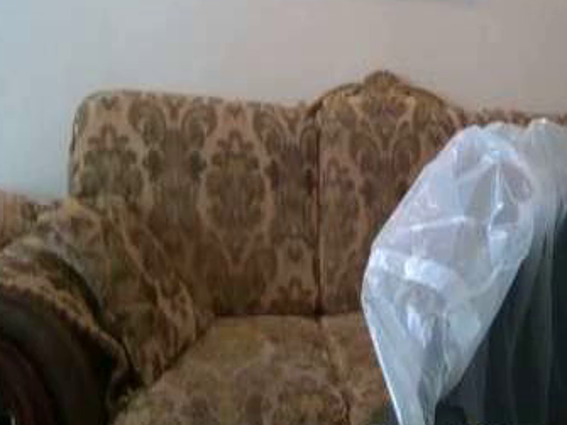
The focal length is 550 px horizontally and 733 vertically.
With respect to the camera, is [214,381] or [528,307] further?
[214,381]

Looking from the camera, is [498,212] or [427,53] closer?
[498,212]

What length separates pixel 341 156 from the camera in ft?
6.02

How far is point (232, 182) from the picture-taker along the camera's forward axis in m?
1.78

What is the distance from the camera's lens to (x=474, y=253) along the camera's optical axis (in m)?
0.21

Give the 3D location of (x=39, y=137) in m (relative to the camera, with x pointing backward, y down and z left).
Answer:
(-2.056, -0.188, 0.810)

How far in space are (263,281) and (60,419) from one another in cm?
69.1

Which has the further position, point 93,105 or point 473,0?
point 473,0

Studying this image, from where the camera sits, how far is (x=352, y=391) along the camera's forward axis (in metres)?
1.28

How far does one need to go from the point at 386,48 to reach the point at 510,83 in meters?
0.53

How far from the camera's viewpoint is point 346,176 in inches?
72.02

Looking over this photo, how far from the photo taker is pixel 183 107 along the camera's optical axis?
5.905 ft

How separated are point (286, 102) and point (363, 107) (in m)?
0.34

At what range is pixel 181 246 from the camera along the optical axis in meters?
1.76

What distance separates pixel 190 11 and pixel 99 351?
1079 mm

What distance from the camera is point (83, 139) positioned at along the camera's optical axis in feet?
5.79

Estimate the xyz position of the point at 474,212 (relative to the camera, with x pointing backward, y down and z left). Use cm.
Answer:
(-22.0, 0.0, -7.9)
